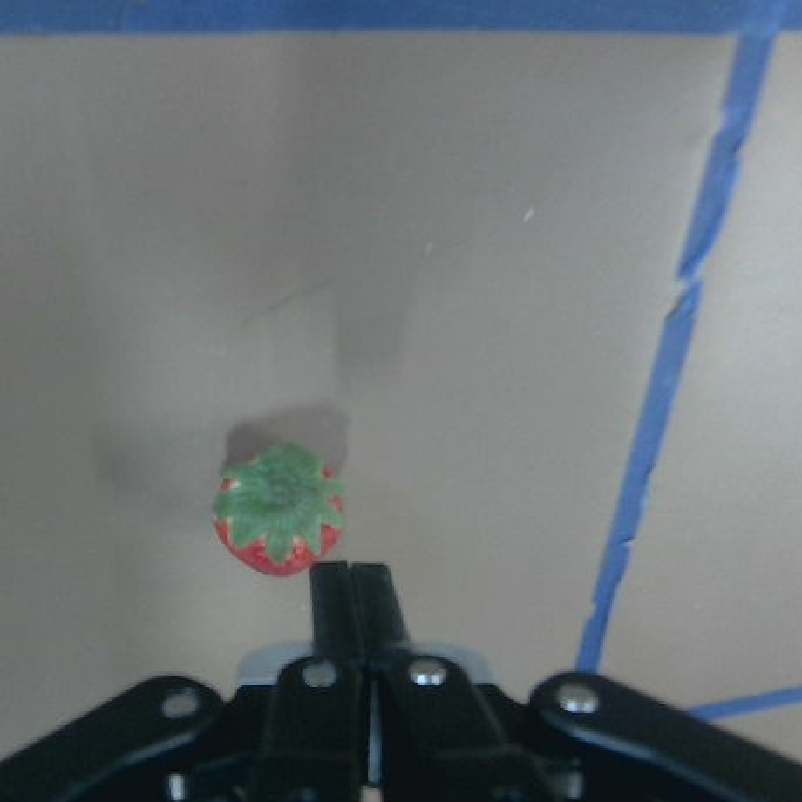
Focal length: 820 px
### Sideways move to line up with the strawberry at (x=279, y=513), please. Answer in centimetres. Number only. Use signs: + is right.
-1.6

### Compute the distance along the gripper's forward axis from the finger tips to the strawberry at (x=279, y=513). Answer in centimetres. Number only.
4.6

